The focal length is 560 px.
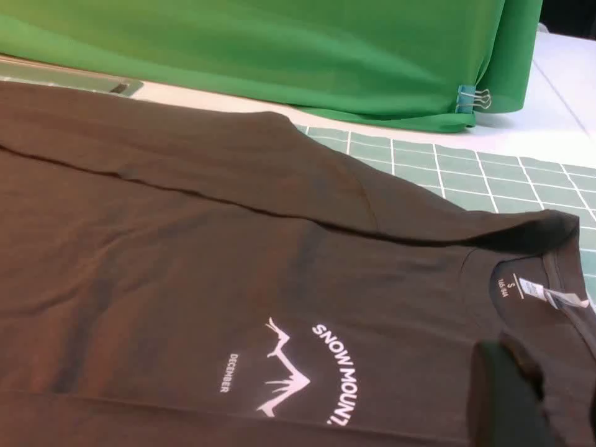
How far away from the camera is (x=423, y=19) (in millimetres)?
615

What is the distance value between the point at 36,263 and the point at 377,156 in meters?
0.336

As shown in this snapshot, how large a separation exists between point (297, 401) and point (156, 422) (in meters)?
0.072

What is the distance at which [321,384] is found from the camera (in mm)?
314

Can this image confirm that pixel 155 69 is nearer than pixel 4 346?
No

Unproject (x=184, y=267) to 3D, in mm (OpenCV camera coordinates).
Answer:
(-78, 30, 396)

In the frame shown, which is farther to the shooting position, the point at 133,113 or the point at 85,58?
the point at 85,58

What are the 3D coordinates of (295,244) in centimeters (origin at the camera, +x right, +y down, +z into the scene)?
(-0.2, 1.6, 42.9)

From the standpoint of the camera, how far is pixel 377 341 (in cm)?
34.7

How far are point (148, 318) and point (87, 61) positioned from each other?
448 mm

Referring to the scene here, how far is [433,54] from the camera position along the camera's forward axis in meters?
0.635

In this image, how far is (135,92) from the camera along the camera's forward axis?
0.660 m

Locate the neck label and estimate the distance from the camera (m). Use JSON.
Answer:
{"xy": [536, 289], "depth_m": 0.404}

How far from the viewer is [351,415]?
29.8cm

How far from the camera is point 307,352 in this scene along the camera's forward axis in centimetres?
33.5

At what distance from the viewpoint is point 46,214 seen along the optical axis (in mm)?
436

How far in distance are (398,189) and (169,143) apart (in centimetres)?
22.1

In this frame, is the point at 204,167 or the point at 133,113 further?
the point at 133,113
